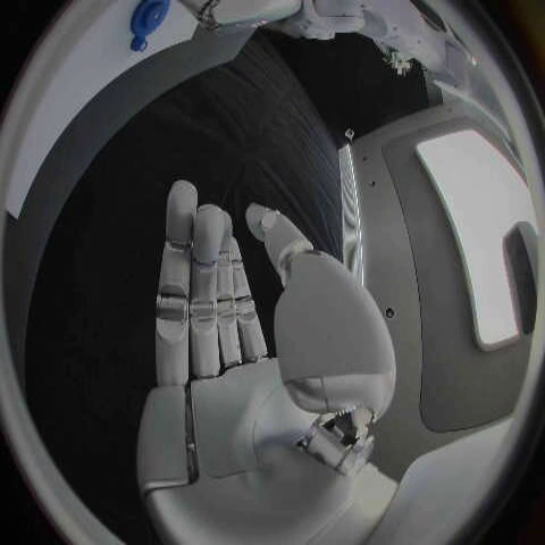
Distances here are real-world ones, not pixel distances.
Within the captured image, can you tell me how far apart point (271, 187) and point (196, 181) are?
1.566 feet

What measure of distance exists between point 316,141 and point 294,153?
0.746m

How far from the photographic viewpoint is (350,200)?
6.026ft

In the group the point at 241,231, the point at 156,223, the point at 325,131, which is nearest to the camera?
the point at 156,223

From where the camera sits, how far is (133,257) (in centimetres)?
37.3

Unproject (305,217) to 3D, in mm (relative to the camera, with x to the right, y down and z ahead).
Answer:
(295, -340, 1137)

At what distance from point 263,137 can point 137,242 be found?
2.993 ft

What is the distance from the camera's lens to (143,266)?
39.6 cm

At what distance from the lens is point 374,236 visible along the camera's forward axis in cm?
140.5

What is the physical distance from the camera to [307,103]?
5.303 feet

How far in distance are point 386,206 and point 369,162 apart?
0.766 m

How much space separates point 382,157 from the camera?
1534 millimetres

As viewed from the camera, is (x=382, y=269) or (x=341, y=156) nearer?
(x=382, y=269)

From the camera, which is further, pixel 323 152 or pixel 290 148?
pixel 323 152

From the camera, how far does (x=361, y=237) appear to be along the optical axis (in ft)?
5.034

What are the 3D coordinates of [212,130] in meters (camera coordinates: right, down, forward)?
(-0.281, -0.578, 0.617)

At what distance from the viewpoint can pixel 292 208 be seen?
1019 mm

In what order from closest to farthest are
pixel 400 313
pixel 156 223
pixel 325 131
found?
pixel 156 223 → pixel 400 313 → pixel 325 131

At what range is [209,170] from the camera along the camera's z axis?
0.600 meters

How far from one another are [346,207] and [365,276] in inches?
34.98

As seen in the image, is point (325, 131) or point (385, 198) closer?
point (385, 198)

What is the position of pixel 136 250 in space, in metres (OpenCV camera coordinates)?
(-0.426, -0.056, 0.384)

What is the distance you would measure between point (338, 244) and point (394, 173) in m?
1.070
